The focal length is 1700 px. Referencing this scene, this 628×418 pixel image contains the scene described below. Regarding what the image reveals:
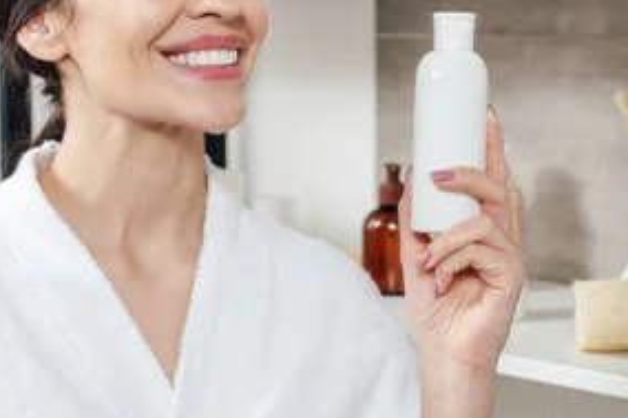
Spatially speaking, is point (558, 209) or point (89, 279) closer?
point (89, 279)

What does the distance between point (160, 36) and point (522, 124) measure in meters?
0.85

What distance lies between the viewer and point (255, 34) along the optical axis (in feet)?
4.00

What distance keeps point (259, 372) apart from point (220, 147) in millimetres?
1057

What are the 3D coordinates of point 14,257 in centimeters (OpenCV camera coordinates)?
(-21, 3, 123)

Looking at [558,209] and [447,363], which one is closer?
[447,363]

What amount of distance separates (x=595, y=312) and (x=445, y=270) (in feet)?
1.57

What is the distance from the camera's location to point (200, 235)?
131 cm

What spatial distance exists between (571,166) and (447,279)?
77cm

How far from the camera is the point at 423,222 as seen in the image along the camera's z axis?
1.13 metres

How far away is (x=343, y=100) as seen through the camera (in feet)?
7.25

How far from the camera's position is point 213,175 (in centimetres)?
135

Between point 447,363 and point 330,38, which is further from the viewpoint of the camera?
point 330,38

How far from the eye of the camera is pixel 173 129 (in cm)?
126

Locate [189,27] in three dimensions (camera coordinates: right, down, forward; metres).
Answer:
(-0.09, -0.13, 1.19)

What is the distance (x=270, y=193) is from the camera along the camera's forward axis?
232 centimetres

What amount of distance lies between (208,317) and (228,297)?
0.03 meters

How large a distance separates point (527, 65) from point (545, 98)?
0.05m

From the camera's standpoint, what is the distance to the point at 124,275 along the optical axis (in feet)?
4.17

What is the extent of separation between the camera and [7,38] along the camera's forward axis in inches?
50.2

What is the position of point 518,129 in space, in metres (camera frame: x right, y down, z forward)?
(0.24, -0.09, 1.97)
